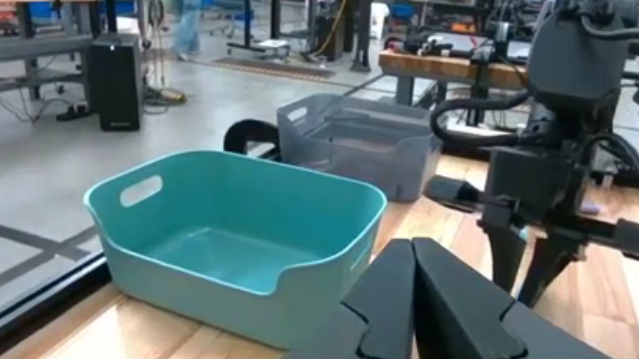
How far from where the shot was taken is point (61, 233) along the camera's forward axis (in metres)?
2.151

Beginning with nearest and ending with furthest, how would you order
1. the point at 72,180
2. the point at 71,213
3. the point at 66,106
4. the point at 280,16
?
1. the point at 71,213
2. the point at 72,180
3. the point at 66,106
4. the point at 280,16

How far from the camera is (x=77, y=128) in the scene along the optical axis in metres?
3.388

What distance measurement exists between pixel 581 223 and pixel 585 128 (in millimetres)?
67

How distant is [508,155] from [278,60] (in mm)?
5313

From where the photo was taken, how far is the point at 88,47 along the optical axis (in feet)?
11.058

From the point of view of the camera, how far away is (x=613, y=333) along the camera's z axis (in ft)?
1.224

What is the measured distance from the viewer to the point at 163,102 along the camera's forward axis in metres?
3.974

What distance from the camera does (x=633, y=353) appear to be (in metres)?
0.350

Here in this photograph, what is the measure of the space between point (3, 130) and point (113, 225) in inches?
133.65

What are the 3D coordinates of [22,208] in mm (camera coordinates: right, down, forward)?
(-1292, 126, 2343)

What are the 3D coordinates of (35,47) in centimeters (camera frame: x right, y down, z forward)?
(-181.3, -84.9, 341.2)

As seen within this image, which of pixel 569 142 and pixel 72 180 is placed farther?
pixel 72 180

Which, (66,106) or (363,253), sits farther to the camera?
(66,106)

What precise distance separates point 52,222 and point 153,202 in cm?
203.6

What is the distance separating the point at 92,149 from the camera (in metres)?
3.068

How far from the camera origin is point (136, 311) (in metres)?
0.386

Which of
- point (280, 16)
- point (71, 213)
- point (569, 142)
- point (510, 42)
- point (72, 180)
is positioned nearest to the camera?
point (569, 142)

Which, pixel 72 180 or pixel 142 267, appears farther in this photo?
pixel 72 180

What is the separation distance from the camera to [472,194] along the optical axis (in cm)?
40.2

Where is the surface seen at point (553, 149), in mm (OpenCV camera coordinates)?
(166, -22, 343)

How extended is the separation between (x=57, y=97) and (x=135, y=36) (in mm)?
799

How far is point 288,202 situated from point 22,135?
10.838 feet
